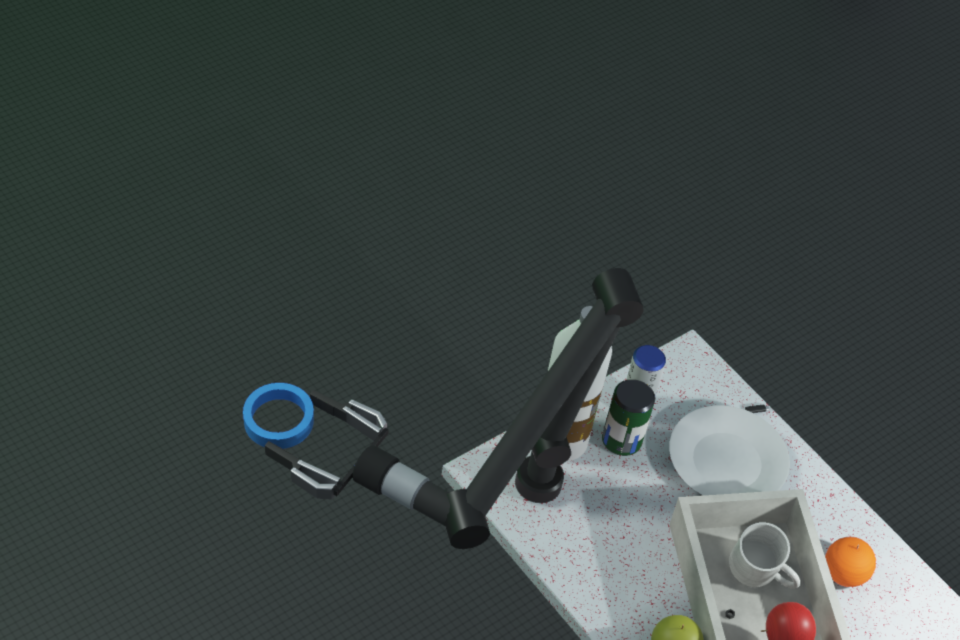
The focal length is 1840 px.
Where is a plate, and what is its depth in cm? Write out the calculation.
Pixel: (728, 452)
Edges: (670, 453), (785, 445)
Span in the image = sqrt((785 - 670)**2 + (453 - 445)**2) = 115 px
True span ~ 19.1 cm
Distance from the camera = focal length * true span / span in the image = 1840 * 19.1 / 115 = 305.6 cm
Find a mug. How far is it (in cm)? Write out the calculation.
Pixel: (762, 557)
Edges: (763, 585), (766, 523)
Span in the image = sqrt((766 - 763)**2 + (585 - 523)**2) = 62 px
True span ~ 9.3 cm
Distance from the camera = focal length * true span / span in the image = 1840 * 9.3 / 62 = 276.0 cm
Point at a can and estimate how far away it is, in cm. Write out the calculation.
Pixel: (628, 417)
Edges: (608, 412), (647, 422)
Span in the image = sqrt((647 - 608)**2 + (422 - 412)**2) = 40 px
True span ~ 6.4 cm
Distance from the camera = focal length * true span / span in the image = 1840 * 6.4 / 40 = 294.4 cm
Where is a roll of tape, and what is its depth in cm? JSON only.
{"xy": [274, 394], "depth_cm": 262.4}
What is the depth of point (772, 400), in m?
3.93
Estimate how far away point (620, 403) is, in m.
2.86
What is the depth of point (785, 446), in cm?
296.4
